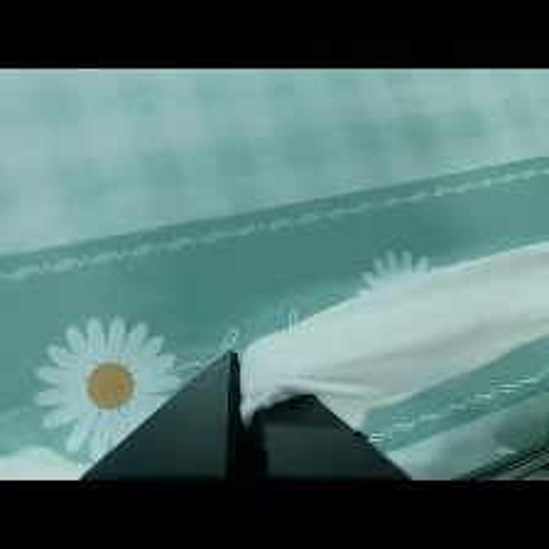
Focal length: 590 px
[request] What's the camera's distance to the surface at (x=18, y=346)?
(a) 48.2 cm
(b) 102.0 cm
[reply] a
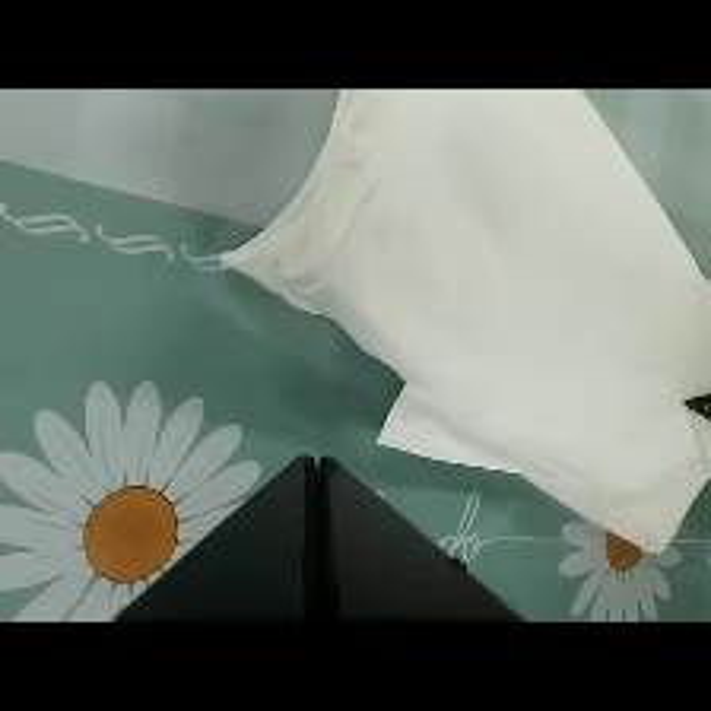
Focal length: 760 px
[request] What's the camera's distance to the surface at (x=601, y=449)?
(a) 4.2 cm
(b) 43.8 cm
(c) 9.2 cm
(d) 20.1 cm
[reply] b
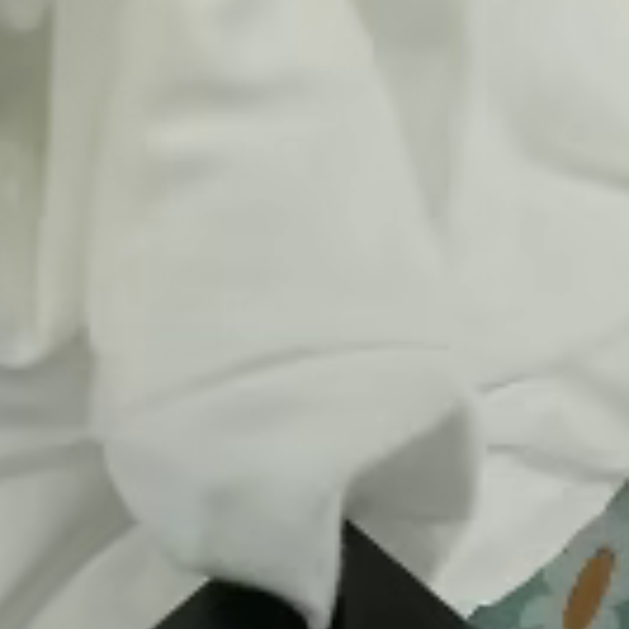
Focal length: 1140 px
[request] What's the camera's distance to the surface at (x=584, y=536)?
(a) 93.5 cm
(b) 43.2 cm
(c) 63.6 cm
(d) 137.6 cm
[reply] b
